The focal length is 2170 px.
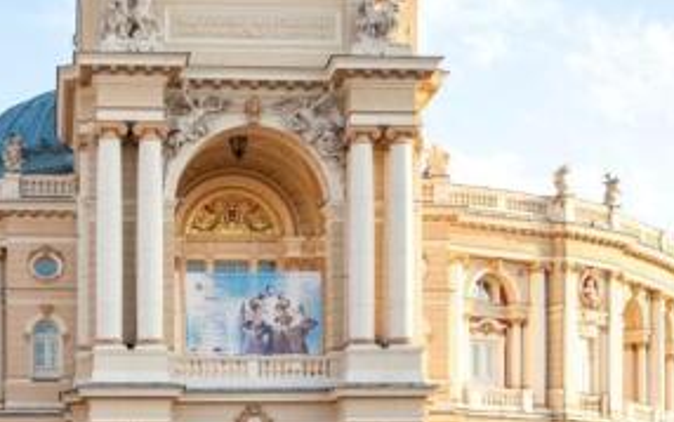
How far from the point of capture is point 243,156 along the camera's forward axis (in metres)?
77.8

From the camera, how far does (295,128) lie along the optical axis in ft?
242

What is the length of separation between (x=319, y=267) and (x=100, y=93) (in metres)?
10.9

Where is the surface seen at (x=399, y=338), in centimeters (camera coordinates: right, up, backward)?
(207, -422, -7228)

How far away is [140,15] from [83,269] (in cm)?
880

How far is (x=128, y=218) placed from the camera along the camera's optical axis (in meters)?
72.5

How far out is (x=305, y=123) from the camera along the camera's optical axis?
73.9 metres

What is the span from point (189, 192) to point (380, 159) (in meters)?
8.47

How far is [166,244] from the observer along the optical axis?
72.7m

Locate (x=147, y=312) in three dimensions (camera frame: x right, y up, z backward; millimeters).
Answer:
(-6243, -3335, -71358)

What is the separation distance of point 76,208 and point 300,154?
9.15 m

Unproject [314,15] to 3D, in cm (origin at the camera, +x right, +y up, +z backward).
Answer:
(-77, 665, -7424)

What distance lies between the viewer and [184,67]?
237 ft

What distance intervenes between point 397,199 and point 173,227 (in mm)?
7610

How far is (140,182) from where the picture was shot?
2829 inches

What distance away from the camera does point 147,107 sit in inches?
2832

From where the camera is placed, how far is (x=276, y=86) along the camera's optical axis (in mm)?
73513

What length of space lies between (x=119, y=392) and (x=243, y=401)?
456 centimetres
